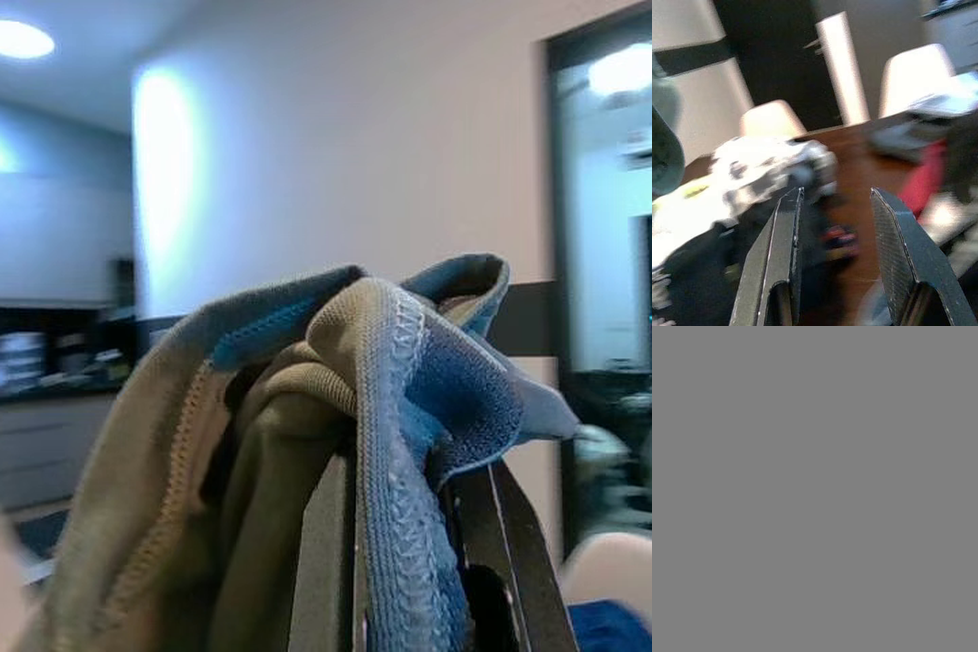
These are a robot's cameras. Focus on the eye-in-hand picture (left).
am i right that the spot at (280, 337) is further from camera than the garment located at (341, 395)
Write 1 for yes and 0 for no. 1
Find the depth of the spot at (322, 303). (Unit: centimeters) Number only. 10.8
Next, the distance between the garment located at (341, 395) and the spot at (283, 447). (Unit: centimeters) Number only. 1.8
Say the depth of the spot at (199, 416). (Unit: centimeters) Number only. 10.6
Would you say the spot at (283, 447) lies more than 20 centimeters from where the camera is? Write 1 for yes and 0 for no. 0
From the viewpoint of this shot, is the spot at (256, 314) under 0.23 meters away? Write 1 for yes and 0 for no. 1
